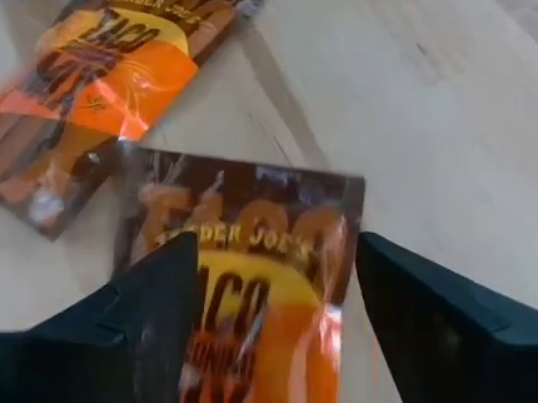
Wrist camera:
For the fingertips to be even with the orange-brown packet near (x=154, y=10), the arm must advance 8.0 cm.
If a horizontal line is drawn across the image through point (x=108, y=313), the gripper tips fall above it.
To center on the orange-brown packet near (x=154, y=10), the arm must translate left.
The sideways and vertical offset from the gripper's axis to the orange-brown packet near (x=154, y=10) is 4.6 cm left and 6.2 cm up.
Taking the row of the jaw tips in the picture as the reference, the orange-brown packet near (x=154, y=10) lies above it.
